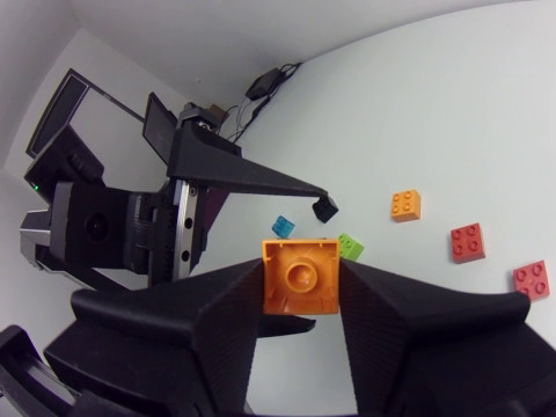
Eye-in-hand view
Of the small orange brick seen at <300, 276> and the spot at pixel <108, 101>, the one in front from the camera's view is the small orange brick seen at <300, 276>.
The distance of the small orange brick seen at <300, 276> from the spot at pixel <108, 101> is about 3.020 metres.
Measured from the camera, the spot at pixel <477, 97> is 0.262 metres away.
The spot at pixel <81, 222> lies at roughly 0.108 metres from the camera.
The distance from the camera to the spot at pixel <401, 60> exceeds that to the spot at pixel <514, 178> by 0.252 metres.
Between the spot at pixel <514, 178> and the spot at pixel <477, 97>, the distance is 0.146 metres.
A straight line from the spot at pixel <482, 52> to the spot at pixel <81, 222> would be 0.527 metres long.
